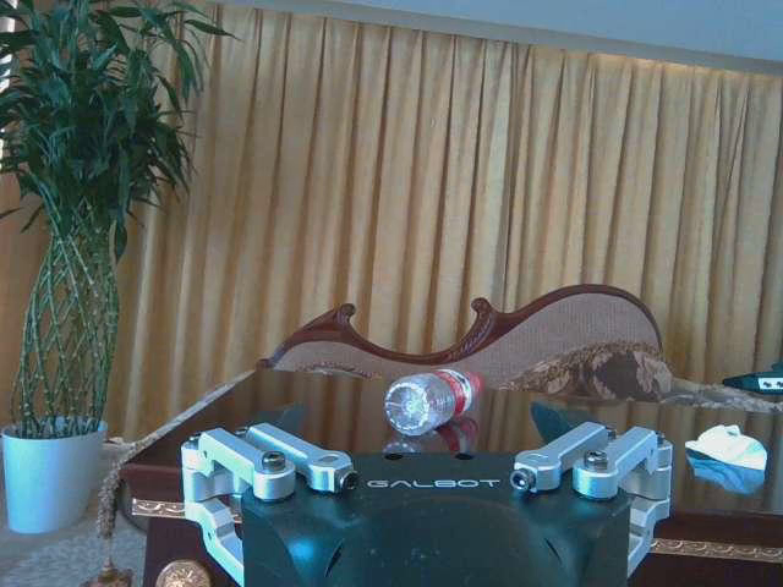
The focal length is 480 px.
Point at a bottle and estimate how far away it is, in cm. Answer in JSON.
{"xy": [425, 400], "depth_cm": 50.5}
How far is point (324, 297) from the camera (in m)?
2.500
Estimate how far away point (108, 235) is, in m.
1.852
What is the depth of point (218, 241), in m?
2.465
